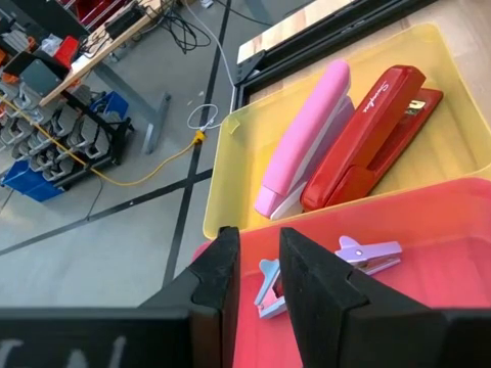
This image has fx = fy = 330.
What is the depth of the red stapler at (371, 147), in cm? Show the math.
Actual size ~ 5.7 cm
Endpoints: (345, 128), (392, 163)
Apparent size = sqrt((392 - 345)**2 + (163 - 128)**2) = 59 px
Distance = focal length * actual size / apparent size = 330 * 5.7 / 59 = 31.9 cm
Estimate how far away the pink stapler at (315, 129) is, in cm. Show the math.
Actual size ~ 17.1 cm
Endpoints: (269, 218), (348, 66)
Apparent size = sqrt((348 - 269)**2 + (218 - 66)**2) = 171 px
Distance = focal length * actual size / apparent size = 330 * 17.1 / 171 = 33.0 cm
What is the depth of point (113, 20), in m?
1.93
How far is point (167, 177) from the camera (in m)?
2.30
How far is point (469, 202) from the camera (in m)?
0.23
